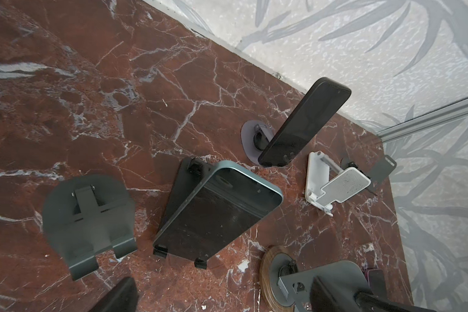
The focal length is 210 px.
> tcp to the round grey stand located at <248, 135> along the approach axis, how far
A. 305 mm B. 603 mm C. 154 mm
A
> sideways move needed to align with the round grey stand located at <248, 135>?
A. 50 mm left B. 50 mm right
B
